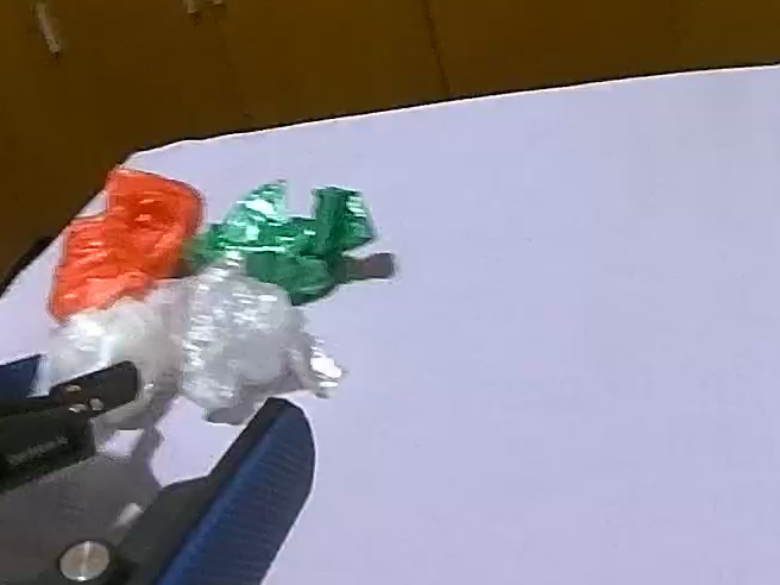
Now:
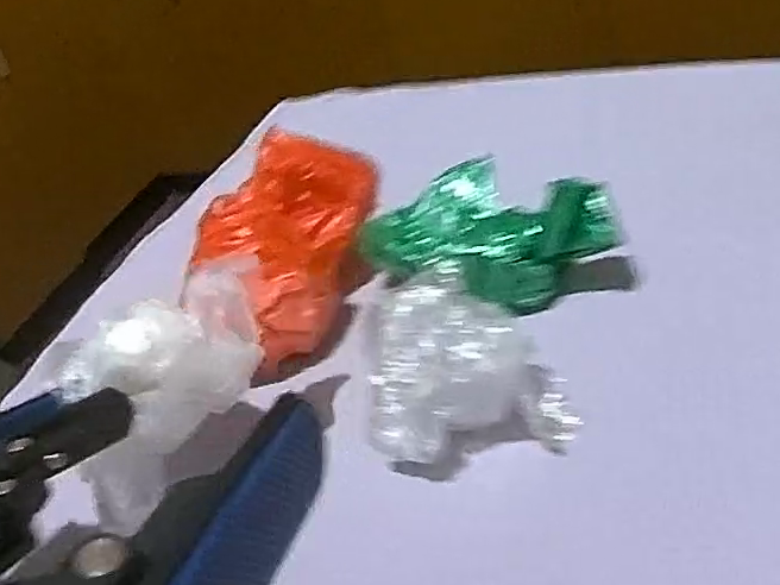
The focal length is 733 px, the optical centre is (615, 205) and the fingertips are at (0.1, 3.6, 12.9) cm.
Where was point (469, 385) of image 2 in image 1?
[249, 341]
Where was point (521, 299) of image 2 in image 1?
[302, 287]
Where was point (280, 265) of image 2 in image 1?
[124, 267]
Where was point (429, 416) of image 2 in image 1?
[224, 368]
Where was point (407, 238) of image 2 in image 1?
[218, 245]
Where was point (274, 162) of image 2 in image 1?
[119, 191]
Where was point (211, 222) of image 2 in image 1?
[71, 239]
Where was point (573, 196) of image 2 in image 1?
[333, 201]
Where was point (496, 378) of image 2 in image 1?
[269, 336]
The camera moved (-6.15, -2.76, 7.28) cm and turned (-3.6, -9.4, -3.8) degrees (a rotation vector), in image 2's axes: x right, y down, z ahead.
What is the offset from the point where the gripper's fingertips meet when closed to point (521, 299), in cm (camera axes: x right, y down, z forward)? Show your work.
Same point in image 1: (302, 287)
Lens distortion: too large to triangulate
Depth: about 29.4 cm
Right of the camera = (x - centre x) * depth / focal length = (521 - 615) * 29.4 / 733 = -3.8 cm
Down from the camera = (y - centre y) * depth / focal length = (299 - 205) * 29.4 / 733 = 3.8 cm
From the fingertips = (right, down, depth) - fingertips = (-3.8, 3.8, 29.4) - (0.1, 3.6, 12.9) = (-3.9, 0.2, 16.5) cm
Between the fingers? no
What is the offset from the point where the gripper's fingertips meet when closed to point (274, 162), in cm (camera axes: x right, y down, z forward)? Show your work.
Same point in image 1: (119, 191)
Lens distortion: too large to triangulate
Depth: about 31.2 cm
Right of the camera: about -15.8 cm
Down from the camera: about -2.0 cm
From the fingertips = (right, down, depth) - fingertips = (-15.8, -2.0, 31.2) - (0.1, 3.6, 12.9) = (-15.9, -5.6, 18.3) cm
Between the fingers? no
